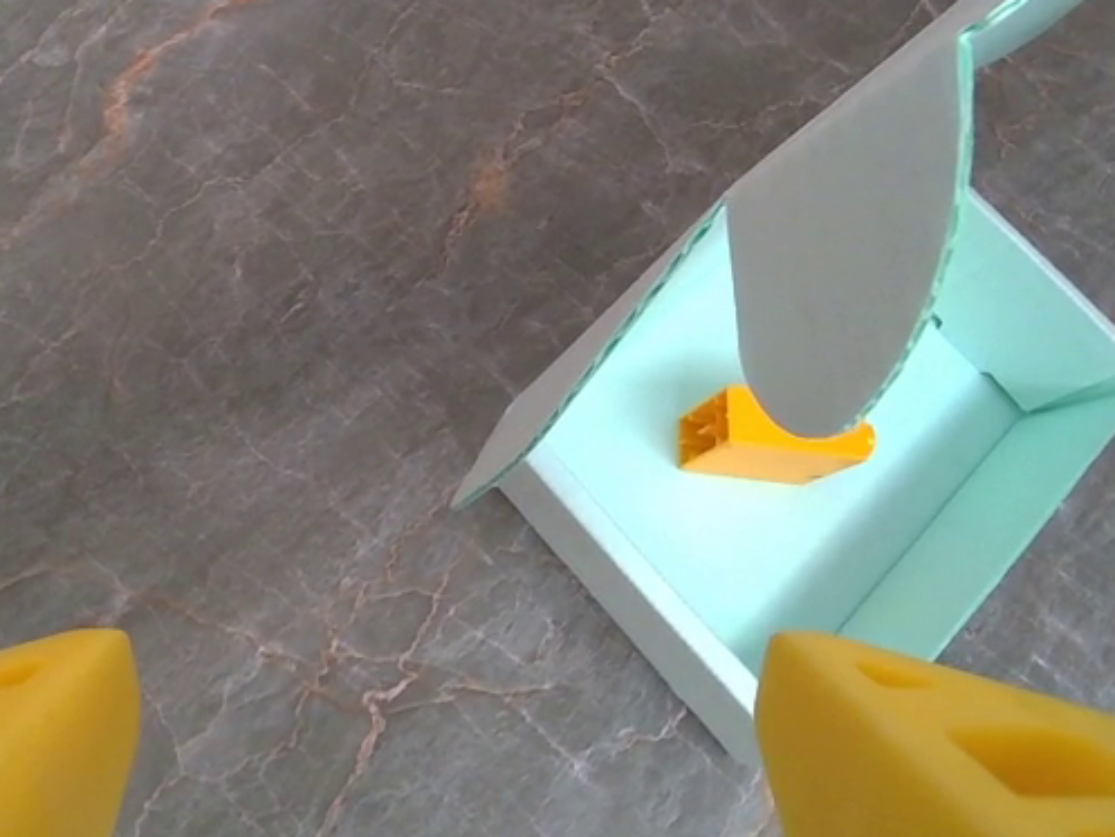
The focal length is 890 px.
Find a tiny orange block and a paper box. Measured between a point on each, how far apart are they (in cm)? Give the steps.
Tiny orange block: at (732, 438), depth ≈ 22.1 cm
Paper box: at (853, 286), depth ≈ 8.6 cm
Offset across the image ≈ 4.4 cm
Depth offset = 22.1 - 8.6 = 13.5 cm
Distance = sqrt(offset across the image^2 + depth offset^2) = sqrt(4.4^2 + 13.5^2) = 14.2 cm
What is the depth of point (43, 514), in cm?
21.9
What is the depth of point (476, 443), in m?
0.24
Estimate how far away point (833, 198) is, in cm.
8.9
